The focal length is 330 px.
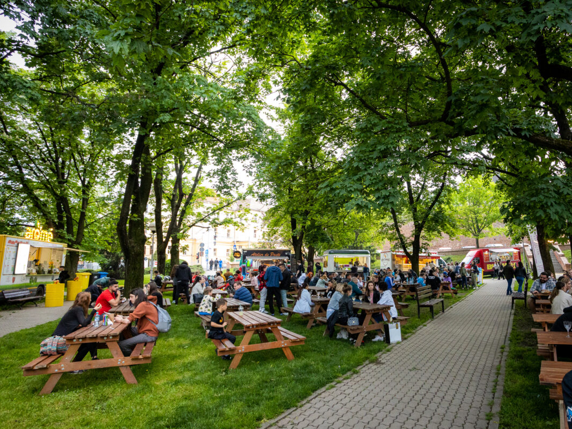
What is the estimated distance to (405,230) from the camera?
6005cm

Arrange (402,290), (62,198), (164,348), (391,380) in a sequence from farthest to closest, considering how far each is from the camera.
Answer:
(62,198)
(402,290)
(164,348)
(391,380)

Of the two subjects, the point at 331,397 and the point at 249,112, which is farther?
the point at 249,112

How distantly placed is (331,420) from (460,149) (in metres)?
6.14

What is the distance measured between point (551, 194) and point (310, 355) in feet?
17.9

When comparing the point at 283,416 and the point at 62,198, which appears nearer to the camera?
the point at 283,416

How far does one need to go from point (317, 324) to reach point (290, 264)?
1920 centimetres

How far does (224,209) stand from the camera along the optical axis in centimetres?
2478

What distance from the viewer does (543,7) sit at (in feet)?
13.3

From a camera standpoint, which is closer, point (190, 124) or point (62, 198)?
point (190, 124)

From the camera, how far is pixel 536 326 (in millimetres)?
9736

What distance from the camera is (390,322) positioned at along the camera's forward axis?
839cm

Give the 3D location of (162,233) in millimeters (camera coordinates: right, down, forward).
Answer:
(-7170, 1072, 18813)

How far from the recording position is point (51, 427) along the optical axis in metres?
3.91

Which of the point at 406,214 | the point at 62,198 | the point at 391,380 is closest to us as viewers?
the point at 391,380

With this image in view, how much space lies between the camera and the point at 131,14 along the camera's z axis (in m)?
3.58

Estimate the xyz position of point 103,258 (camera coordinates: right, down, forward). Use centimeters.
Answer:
(-1240, 300, 2192)

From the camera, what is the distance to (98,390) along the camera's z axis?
4.99 meters

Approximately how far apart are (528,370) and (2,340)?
11.7 metres

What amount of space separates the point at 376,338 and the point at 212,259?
53.2m

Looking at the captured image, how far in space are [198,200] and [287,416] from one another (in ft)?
77.0

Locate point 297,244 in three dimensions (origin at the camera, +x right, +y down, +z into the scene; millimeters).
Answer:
(823, 2168, 23588)

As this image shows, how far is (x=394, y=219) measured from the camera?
20.5 metres
